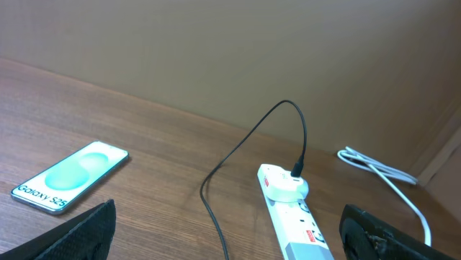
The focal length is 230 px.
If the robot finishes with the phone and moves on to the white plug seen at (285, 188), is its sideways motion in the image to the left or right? right
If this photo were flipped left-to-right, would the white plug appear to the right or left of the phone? left
